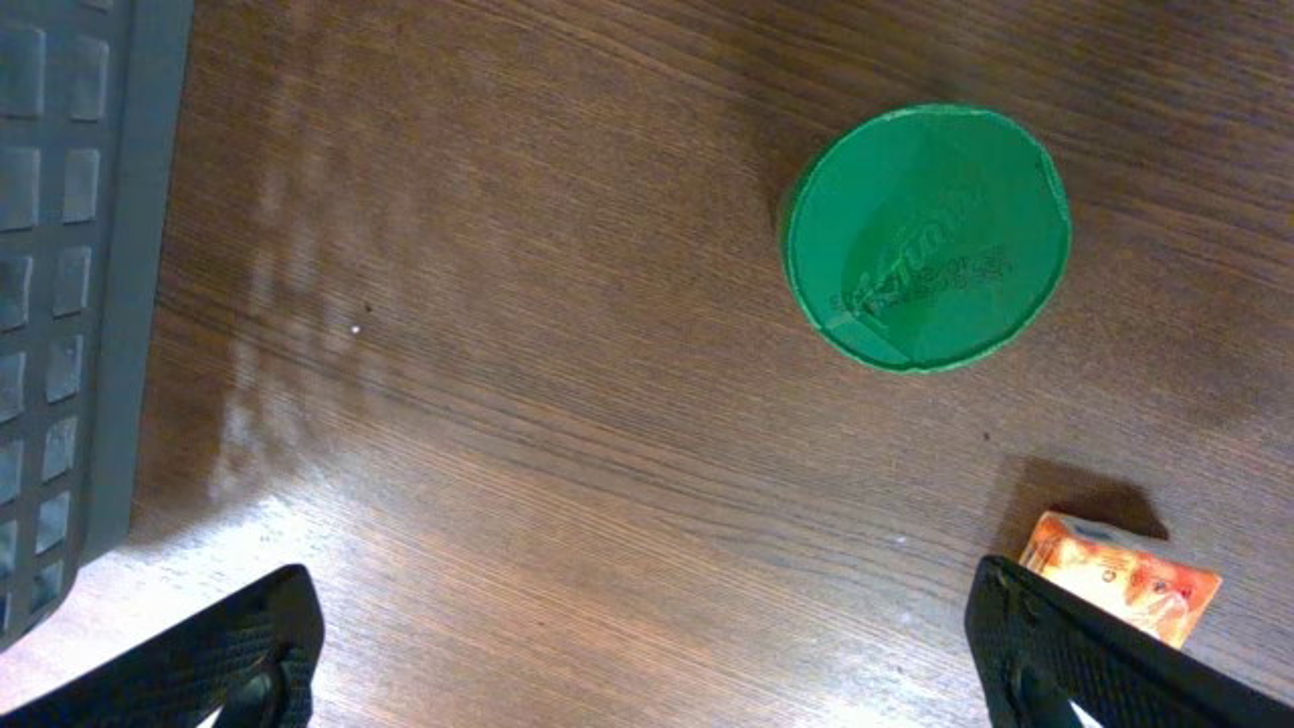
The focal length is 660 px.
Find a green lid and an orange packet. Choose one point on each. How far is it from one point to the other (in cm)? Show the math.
Green lid: pixel (927, 211), depth ≈ 15.6 cm
Orange packet: pixel (1084, 555), depth ≈ 23.0 cm
Offset in the image plane ≈ 13.6 cm
Depth offset = 23.0 − 15.6 = 7.4 cm
Total distance = √(offset in the image plane² + depth offset²) = √(13.6² + 7.4²) = 15.5 cm
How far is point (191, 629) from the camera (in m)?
0.073
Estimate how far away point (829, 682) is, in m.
0.291
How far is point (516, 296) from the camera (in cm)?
26.8
